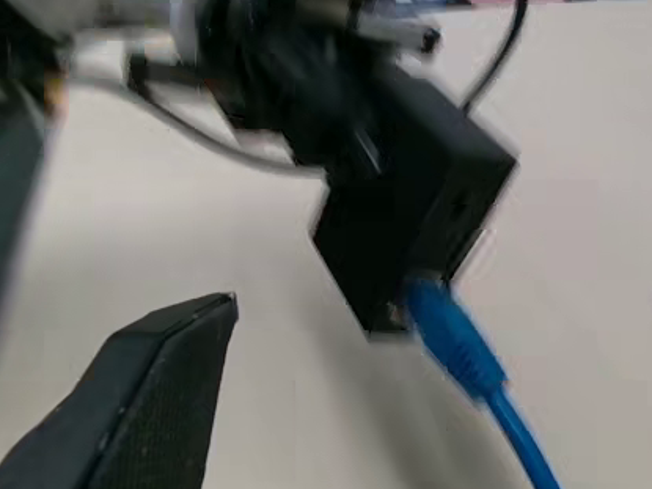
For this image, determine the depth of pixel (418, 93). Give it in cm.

19.6 centimetres

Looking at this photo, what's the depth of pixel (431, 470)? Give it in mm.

252 millimetres

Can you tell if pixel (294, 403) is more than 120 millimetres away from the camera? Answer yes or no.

yes

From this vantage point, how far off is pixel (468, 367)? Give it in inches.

7.2 inches

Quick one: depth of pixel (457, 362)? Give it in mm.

184 millimetres

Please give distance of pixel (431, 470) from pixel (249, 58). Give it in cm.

17.5 centimetres

